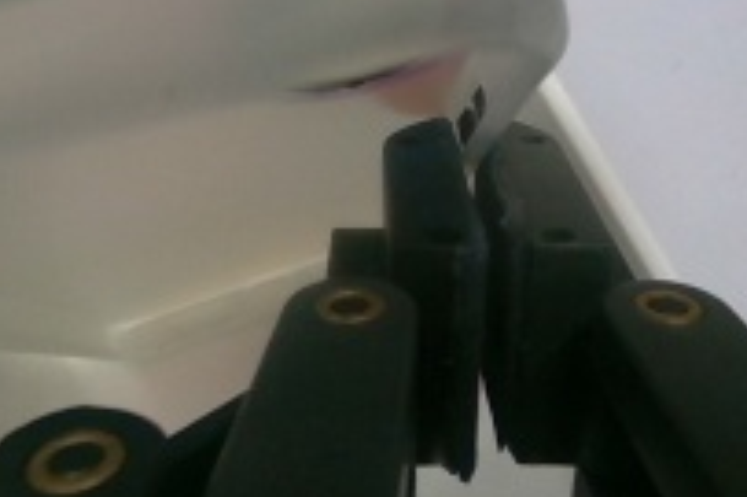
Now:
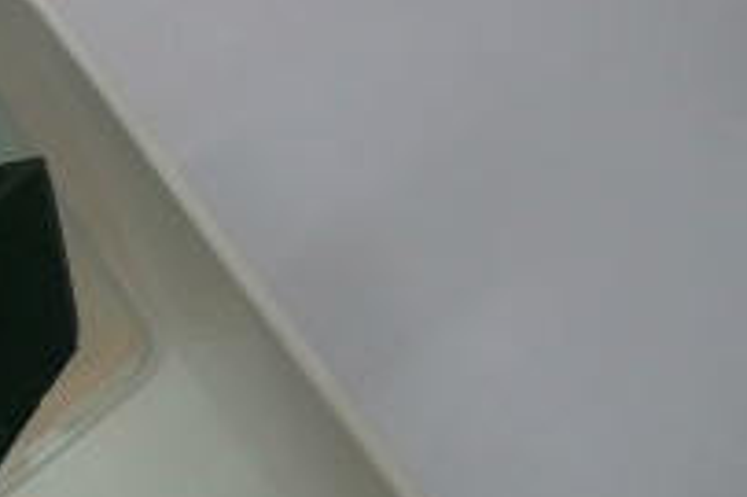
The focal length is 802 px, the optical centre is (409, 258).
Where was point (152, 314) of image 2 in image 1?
hidden
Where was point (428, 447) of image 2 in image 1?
hidden
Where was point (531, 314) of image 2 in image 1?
out of view
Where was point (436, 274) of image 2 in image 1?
out of view
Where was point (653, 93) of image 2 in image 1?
out of view
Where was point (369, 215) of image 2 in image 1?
[692, 155]
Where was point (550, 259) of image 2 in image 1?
out of view
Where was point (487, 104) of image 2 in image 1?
out of view
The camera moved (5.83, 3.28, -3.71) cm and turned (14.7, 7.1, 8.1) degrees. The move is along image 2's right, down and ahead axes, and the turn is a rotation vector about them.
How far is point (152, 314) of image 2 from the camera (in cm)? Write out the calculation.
In image 1: hidden, so can't triangulate
Estimated depth: about 21.7 cm
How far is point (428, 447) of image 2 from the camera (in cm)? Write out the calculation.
In image 1: hidden, so can't triangulate
Estimated depth: about 21.6 cm
